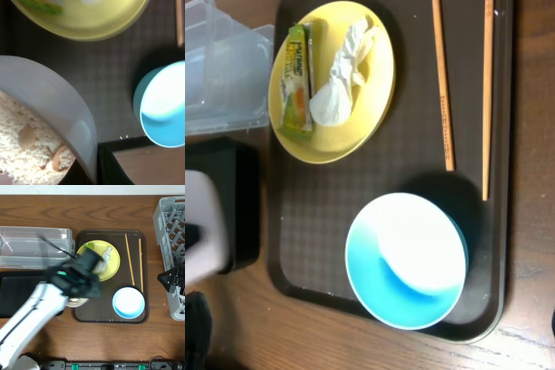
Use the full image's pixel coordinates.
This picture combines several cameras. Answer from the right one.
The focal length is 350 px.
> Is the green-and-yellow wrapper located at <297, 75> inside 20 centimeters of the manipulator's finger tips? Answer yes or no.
no
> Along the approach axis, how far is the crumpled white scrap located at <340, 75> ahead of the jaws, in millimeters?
314 millimeters
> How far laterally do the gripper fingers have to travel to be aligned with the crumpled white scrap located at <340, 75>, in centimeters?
left: 3.8 centimeters
